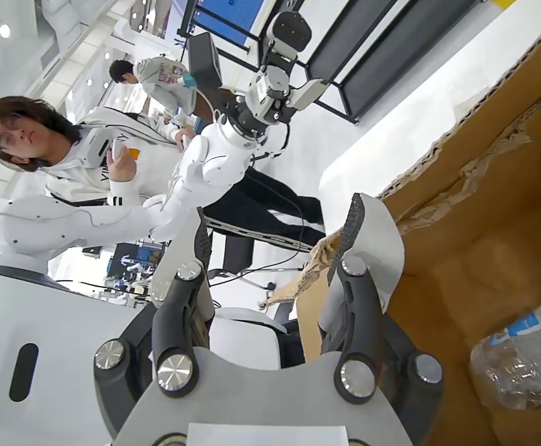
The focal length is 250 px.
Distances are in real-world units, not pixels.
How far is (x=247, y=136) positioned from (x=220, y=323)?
38.0 cm

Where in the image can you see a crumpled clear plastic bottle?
[539, 354]

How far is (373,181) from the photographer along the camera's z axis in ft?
1.507

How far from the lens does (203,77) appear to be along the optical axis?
11.38 inches

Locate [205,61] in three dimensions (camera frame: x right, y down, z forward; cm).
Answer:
(-7.9, -19.1, 28.0)

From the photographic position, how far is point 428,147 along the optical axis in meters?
0.365

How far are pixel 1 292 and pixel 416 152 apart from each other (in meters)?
0.656

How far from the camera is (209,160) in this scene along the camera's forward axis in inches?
16.96

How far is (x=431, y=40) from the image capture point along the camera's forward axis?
1.088 meters

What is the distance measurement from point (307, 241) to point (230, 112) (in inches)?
35.09

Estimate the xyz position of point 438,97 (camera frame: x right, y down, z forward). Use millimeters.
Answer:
(262, -196, 357)

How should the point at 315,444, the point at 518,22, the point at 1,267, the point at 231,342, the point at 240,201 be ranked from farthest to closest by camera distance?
the point at 240,201 → the point at 231,342 → the point at 1,267 → the point at 518,22 → the point at 315,444

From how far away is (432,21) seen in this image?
107.5 cm

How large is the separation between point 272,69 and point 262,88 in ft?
0.104

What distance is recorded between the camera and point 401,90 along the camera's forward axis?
4.101ft

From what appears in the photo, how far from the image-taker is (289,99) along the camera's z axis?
0.315 m

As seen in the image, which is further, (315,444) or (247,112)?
(247,112)

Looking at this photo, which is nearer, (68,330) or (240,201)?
(68,330)
